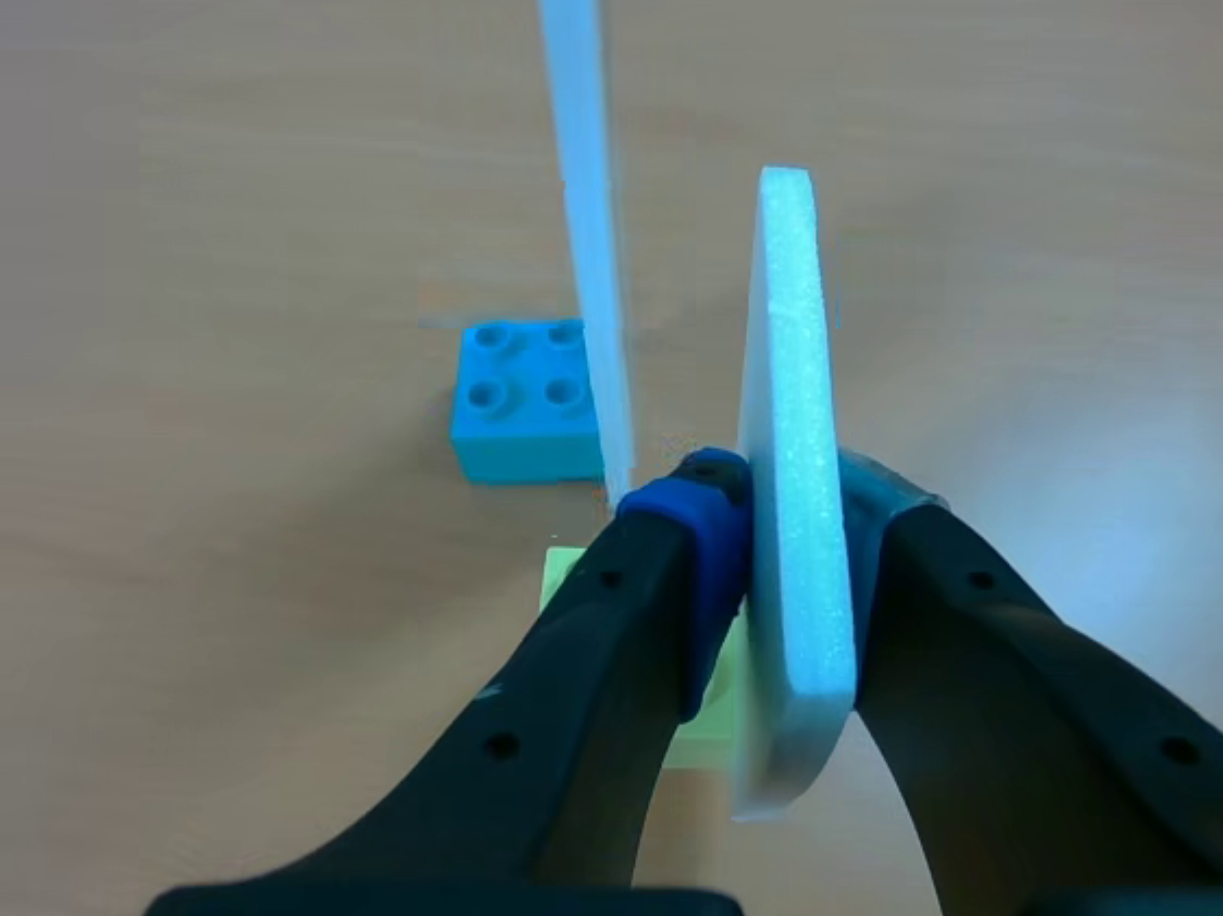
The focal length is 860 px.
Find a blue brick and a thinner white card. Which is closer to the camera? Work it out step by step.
Blue brick: pixel (525, 401), depth ≈ 17.6 cm
Thinner white card: pixel (577, 153), depth ≈ 9.7 cm
Depths: 9.7 < 17.6
Closer: thinner white card
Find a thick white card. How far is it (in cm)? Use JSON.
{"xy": [795, 477], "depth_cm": 9.5}
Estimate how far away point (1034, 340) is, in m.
0.218
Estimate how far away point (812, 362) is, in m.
0.103
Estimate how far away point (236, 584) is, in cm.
17.9
